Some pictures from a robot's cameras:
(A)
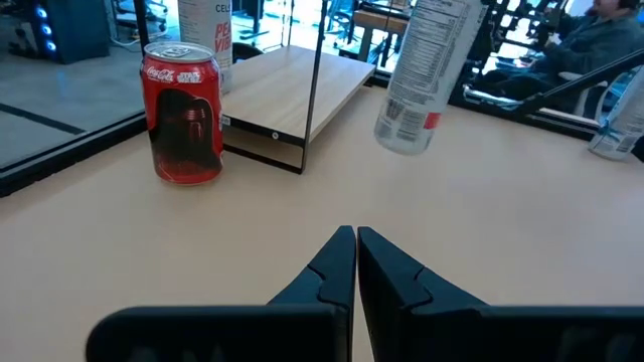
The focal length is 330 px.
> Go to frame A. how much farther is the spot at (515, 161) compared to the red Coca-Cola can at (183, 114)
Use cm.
23.3 cm
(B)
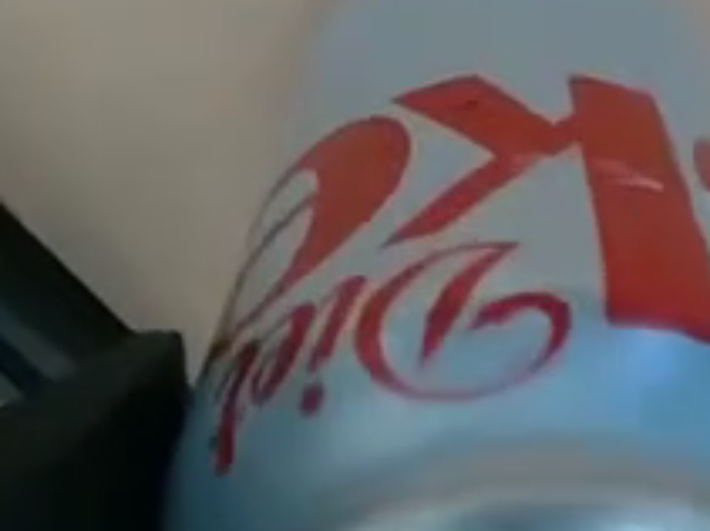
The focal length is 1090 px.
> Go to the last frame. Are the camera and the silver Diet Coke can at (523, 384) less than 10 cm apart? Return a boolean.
True
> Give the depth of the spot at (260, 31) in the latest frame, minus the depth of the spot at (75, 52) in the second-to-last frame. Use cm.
-225.1 cm
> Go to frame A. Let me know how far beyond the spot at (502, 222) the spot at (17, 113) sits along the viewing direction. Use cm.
133.6 cm
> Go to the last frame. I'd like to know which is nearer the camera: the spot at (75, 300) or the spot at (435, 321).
The spot at (435, 321)
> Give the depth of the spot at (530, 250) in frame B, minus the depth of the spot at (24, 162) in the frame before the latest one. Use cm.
-20.8 cm
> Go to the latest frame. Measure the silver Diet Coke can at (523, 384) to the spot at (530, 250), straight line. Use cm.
1.2 cm
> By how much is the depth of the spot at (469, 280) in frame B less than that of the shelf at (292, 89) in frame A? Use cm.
39.2 cm
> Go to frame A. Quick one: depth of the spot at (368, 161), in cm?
42.6 cm
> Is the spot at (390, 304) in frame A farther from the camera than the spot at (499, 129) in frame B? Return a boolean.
False
